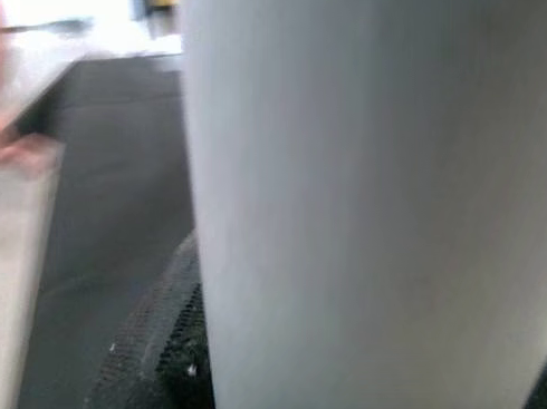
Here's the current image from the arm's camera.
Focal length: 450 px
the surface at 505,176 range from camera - 45 mm.
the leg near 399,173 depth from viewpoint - 45 mm.
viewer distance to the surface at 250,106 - 48 mm.
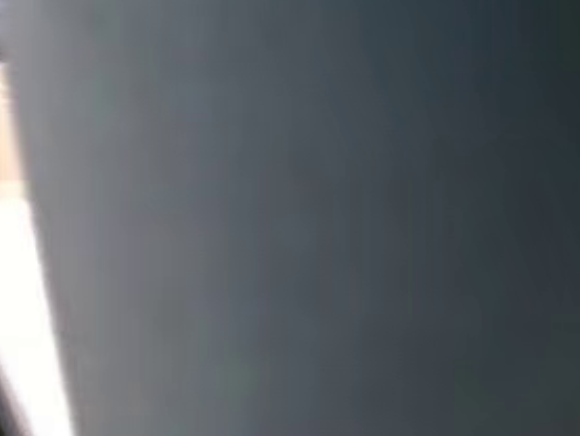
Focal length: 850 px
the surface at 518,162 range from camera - 42 mm.
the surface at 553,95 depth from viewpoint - 40 mm.
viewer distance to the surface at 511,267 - 44 mm.
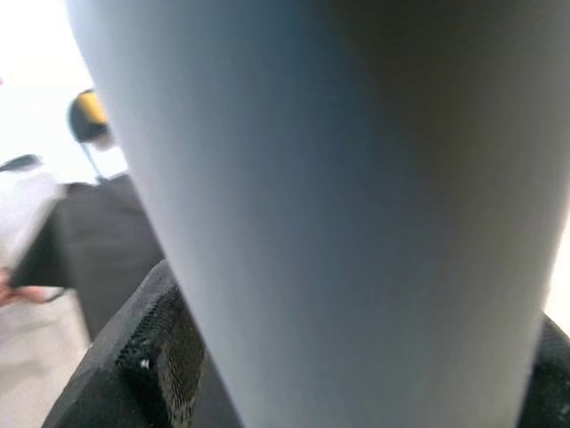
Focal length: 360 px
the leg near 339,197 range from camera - 45 mm.
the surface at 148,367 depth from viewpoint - 61 mm.
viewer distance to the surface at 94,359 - 59 mm.
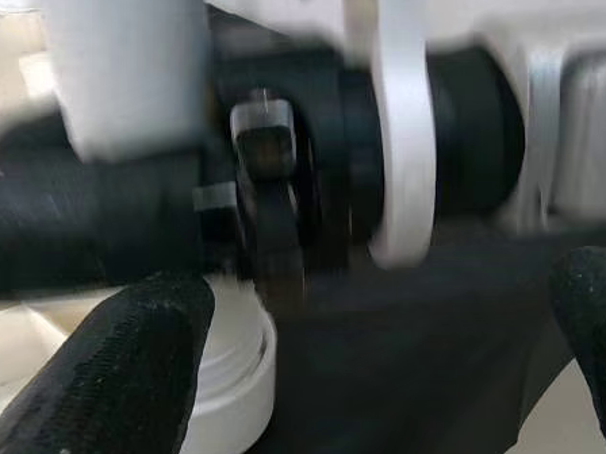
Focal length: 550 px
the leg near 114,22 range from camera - 109 mm.
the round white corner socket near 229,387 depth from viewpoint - 202 mm.
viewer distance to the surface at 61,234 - 109 mm.
